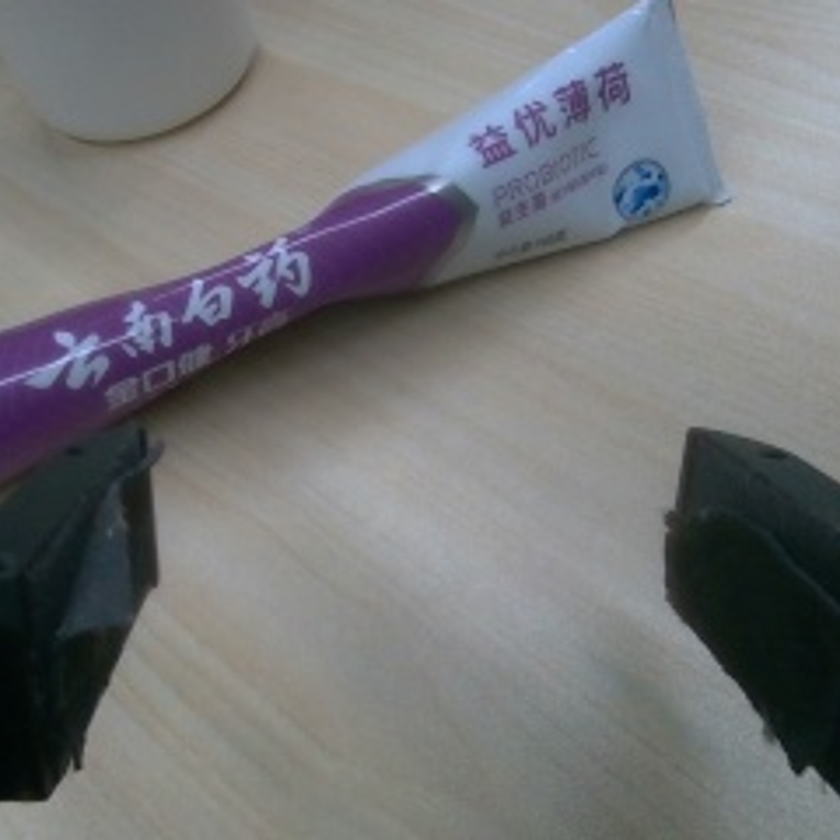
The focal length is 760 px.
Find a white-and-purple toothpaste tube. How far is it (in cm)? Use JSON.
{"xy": [575, 155], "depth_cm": 14.9}
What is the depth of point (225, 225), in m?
0.19
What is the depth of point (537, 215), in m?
0.15
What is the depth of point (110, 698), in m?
0.13
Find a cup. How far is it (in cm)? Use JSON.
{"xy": [124, 64], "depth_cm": 19.1}
